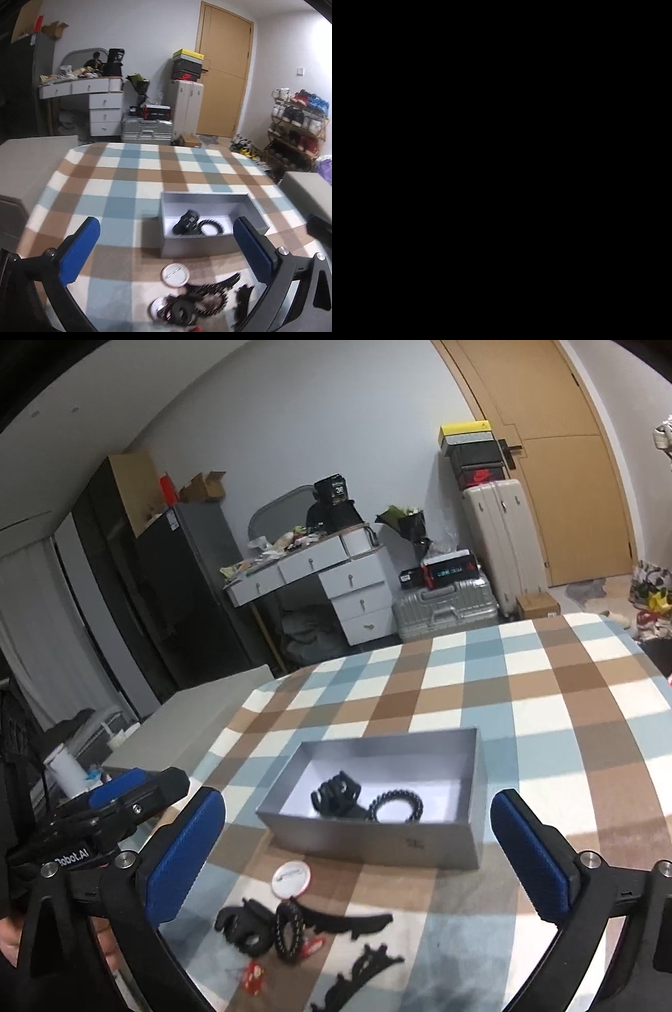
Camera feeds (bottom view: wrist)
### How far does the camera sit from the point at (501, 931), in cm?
About 13.4 cm

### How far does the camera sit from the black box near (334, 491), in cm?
About 149.3 cm

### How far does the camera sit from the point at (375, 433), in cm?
About 159.4 cm

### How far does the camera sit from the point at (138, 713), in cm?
About 290.7 cm

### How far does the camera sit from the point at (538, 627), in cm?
About 46.4 cm

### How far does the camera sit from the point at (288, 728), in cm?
About 51.4 cm

